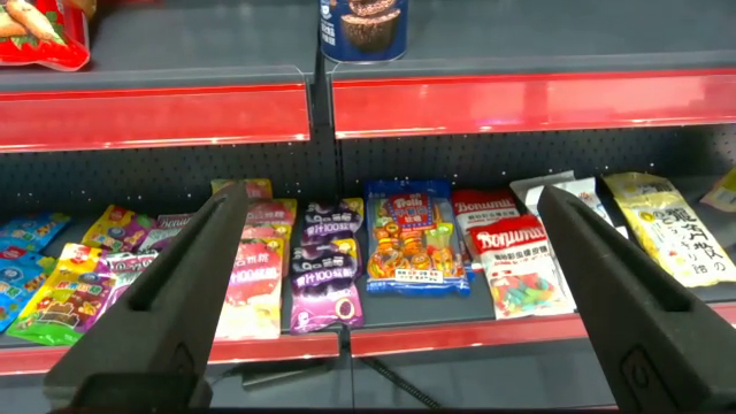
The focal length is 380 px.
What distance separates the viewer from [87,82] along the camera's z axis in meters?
0.260

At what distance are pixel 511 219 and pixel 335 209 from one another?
0.319 m

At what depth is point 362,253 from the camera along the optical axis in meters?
0.649

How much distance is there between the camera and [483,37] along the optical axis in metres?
0.296

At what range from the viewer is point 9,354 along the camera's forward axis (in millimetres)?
603

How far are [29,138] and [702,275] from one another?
2.952 ft

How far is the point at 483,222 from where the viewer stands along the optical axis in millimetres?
677

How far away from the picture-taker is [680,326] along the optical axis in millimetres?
75

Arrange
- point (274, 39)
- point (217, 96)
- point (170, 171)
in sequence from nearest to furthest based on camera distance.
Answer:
point (217, 96) < point (274, 39) < point (170, 171)

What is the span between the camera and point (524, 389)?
916 millimetres

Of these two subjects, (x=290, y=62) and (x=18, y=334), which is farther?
(x=18, y=334)

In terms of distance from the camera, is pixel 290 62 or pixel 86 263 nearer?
pixel 290 62

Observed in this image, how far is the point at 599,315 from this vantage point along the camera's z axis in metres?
0.095

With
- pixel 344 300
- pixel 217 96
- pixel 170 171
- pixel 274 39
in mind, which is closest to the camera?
pixel 217 96

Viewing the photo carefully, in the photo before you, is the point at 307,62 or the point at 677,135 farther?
the point at 677,135

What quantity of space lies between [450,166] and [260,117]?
0.524 metres

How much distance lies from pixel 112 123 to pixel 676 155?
37.90 inches

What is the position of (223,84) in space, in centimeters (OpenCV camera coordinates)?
(-10.2, -9.1, 25.8)

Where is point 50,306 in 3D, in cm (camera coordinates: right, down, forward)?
(-53.3, 15.1, 61.5)

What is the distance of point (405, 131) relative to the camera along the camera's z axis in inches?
10.82

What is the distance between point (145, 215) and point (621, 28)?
0.762m

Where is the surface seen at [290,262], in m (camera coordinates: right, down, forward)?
(-0.136, 0.082, 0.638)

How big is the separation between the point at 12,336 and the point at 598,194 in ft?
3.560
